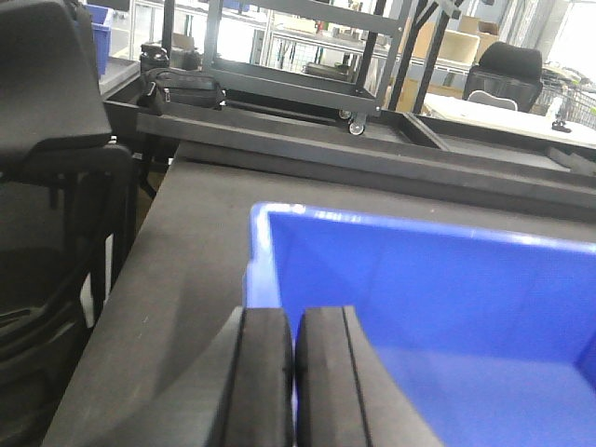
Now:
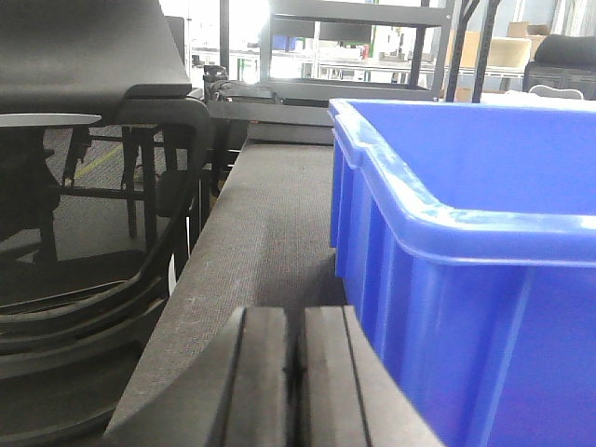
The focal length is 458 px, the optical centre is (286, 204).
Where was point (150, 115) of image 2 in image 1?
[62, 167]
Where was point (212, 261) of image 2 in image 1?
[114, 355]
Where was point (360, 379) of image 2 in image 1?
on the gripper
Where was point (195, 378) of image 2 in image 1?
on the gripper
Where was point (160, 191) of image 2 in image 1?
[72, 230]
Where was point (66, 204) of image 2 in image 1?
out of view
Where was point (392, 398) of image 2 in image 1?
on the gripper
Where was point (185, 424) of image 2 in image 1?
on the gripper
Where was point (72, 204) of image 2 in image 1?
out of view
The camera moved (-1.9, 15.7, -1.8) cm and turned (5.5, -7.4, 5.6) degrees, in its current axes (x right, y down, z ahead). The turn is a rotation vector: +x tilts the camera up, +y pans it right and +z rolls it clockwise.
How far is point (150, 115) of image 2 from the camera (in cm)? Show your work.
In image 1: (62, 167)
Lens distortion: small
With the camera's turn undone = (62, 167) rotated by (-5.5, 7.4, -5.6) degrees = (131, 230)
Shift in y = 230 - 115 = 115 px
Pixels from centre = 230 - 204 = 26 px
Depth = (focal length * move down - pixels from centre * move ahead) / shift = (458 * 15.7 - 26 * (-1.8)) / 115 = (7190.6 - (-46.8)) / 115 = 7237.4 / 115 = 62.9 cm
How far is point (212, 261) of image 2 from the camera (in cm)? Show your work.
In image 1: (114, 355)
Lens distortion: small
With the camera's turn undone = (114, 355) rotated by (-5.5, 7.4, -5.6) degrees = (191, 412)
Shift in y = 412 - 261 = 151 px
Pixels from centre = 412 - 204 = 208 px
Depth = (focal length * move down - pixels from centre * move ahead) / shift = (458 * 15.7 - 208 * (-1.8)) / 151 = (7190.6 - (-374.4)) / 151 = 7565 / 151 = 50.1 cm
